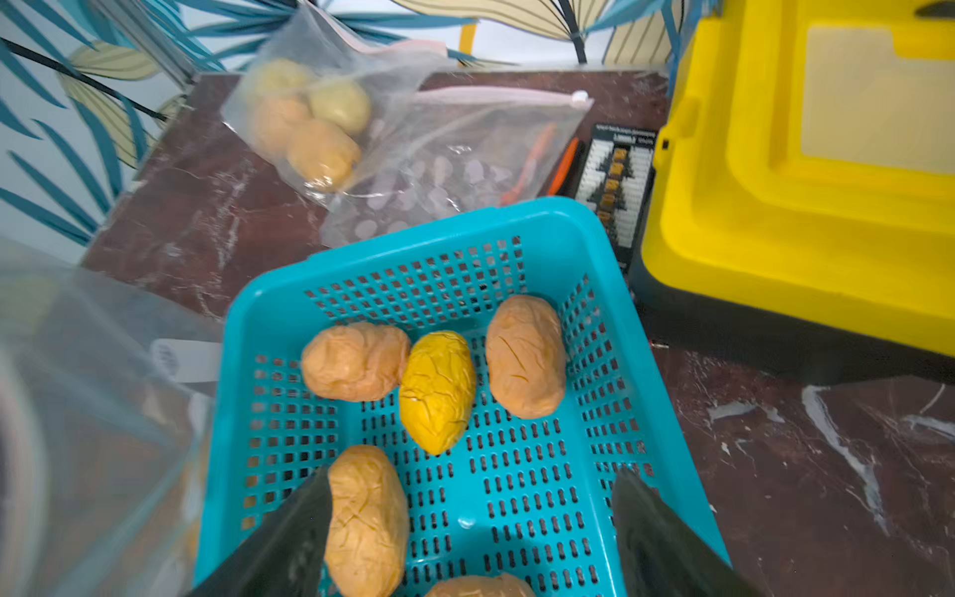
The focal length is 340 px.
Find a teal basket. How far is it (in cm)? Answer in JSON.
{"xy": [509, 500], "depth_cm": 25.7}
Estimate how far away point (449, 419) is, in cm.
24.5
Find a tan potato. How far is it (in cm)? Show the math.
Position in the image: (525, 345)
Edge pixels: (486, 357), (565, 357)
Apparent size = 565 - 486 = 79 px
Physical size ≈ 5.9 cm
Depth = focal length × physical size / apparent size = 340 × 5.9 / 79 = 25.4 cm
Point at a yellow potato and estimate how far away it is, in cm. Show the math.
Position in the image: (439, 382)
Edge pixels: (401, 385), (473, 399)
Apparent size = √((473 - 401)² + (399 - 385)²) = 73 px
Physical size ≈ 5.6 cm
Depth = focal length × physical size / apparent size = 340 × 5.6 / 73 = 26.1 cm
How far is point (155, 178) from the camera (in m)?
0.48
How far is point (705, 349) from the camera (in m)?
0.25
